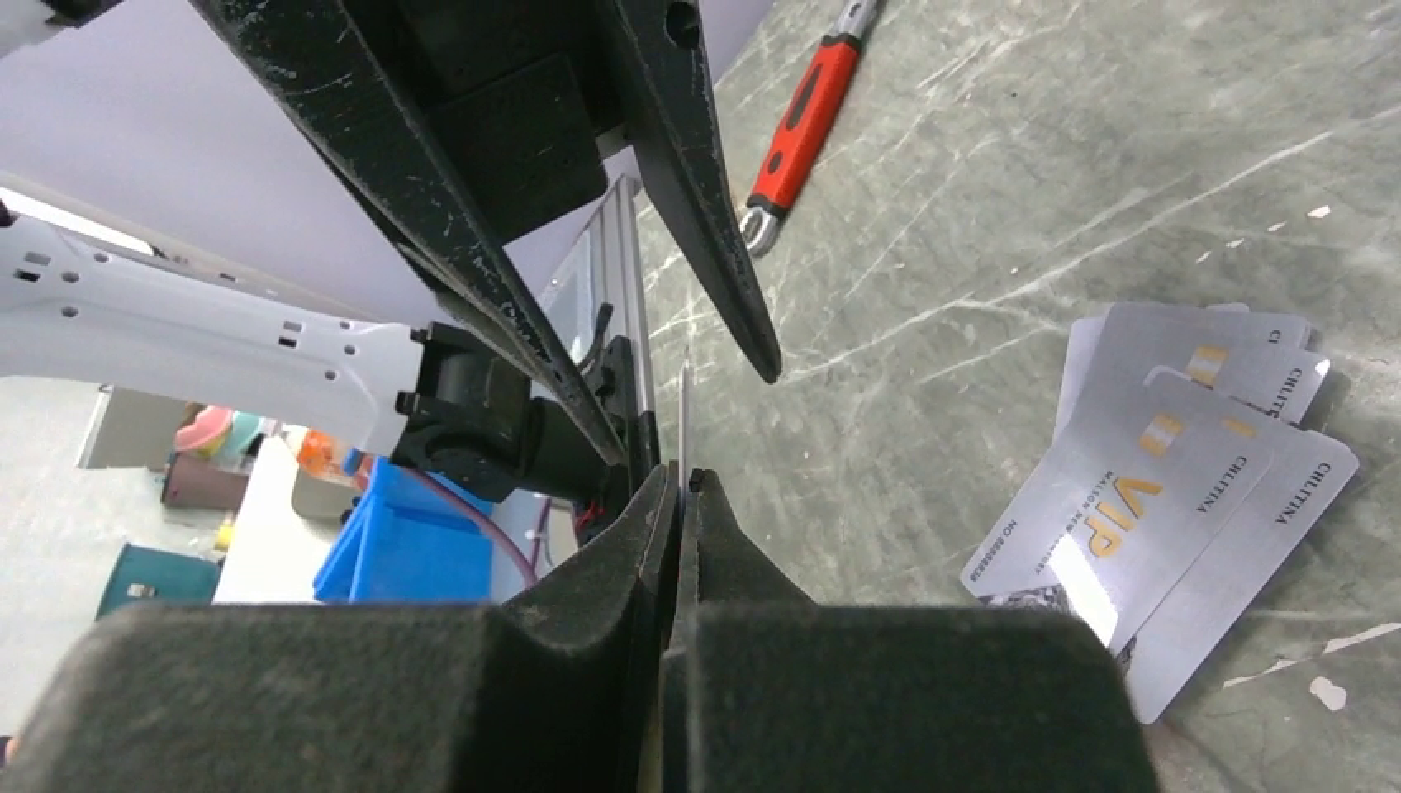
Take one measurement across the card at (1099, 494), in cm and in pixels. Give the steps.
True size ≈ 5.2 cm
Opposite edges: (1046, 455), (1190, 563)
Size in the image = √((1190 − 1046)² + (563 − 455)²) = 180 px
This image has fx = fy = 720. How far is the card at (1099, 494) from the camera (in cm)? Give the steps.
Distance = focal length × true size / size in the image = 720 × 5.2 / 180 = 20.8 cm
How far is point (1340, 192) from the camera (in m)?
0.197
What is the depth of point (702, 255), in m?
0.174
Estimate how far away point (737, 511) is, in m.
0.378
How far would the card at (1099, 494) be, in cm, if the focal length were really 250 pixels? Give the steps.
Distance = focal length × true size / size in the image = 250 × 5.2 / 180 = 7.2 cm
